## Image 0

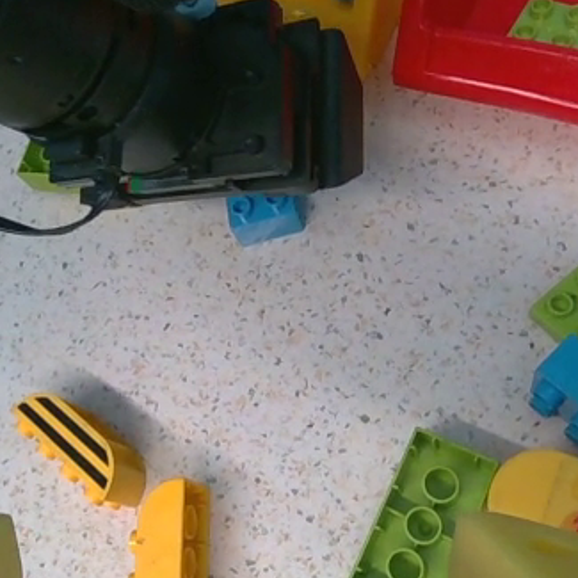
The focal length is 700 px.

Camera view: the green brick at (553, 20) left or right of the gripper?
right
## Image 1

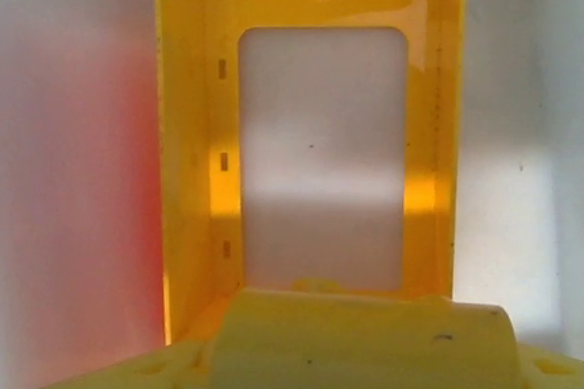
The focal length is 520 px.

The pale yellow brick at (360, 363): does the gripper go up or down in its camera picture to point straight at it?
up
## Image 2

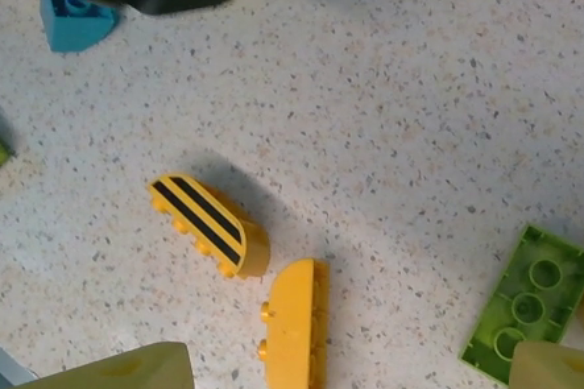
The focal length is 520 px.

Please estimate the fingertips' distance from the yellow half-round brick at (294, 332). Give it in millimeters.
127
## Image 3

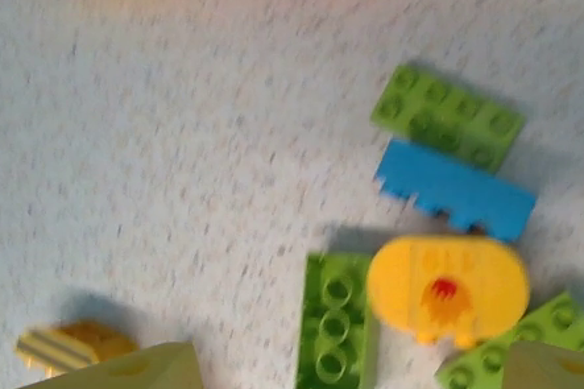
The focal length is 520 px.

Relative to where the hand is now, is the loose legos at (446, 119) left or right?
right
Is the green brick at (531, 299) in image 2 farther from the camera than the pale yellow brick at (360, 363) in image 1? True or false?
true
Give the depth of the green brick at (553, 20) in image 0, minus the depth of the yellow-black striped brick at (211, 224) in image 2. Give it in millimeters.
77
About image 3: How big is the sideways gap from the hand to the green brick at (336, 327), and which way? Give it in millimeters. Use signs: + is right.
-4
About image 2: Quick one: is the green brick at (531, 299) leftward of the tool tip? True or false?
false
